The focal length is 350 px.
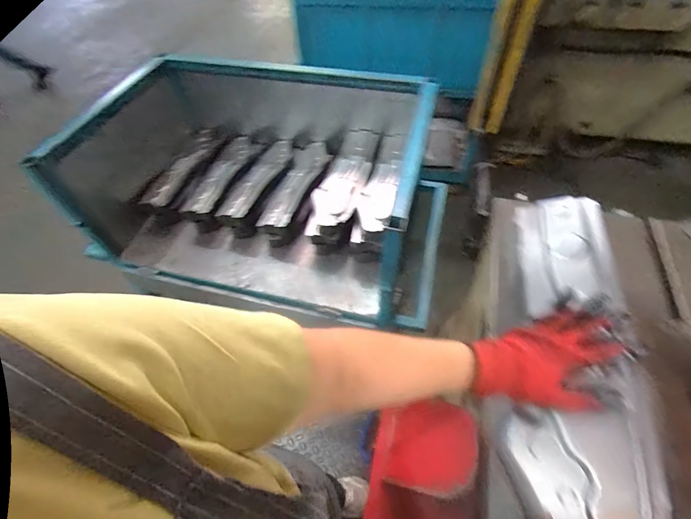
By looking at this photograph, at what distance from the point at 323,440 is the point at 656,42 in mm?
2683

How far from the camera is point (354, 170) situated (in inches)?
48.22

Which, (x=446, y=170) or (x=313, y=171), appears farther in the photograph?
(x=446, y=170)

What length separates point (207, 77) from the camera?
1.34 metres

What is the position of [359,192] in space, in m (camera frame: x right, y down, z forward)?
(0.044, -0.217, 1.139)

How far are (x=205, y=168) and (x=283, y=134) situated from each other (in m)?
0.36

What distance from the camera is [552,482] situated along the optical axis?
374mm

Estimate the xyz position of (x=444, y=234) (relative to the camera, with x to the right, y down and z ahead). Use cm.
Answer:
(42.3, -10.8, 149.6)

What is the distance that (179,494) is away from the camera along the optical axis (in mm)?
182

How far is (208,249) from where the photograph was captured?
1.28 m

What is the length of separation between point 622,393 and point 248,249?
1.12 meters

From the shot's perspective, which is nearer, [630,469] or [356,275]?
[630,469]

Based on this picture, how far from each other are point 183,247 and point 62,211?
1.171ft

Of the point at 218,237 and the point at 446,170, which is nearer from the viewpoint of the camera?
the point at 218,237

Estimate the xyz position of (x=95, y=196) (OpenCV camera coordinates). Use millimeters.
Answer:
(-817, -207, 1150)

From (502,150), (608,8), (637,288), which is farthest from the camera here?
(502,150)

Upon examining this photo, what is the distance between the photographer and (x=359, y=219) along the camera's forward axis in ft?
3.55

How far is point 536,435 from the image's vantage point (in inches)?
15.69

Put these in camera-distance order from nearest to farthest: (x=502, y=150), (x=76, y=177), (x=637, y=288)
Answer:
(x=637, y=288), (x=76, y=177), (x=502, y=150)

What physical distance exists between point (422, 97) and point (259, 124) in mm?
739

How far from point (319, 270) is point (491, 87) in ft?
2.47

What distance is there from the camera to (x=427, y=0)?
1633mm

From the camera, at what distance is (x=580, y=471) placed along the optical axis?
368 mm
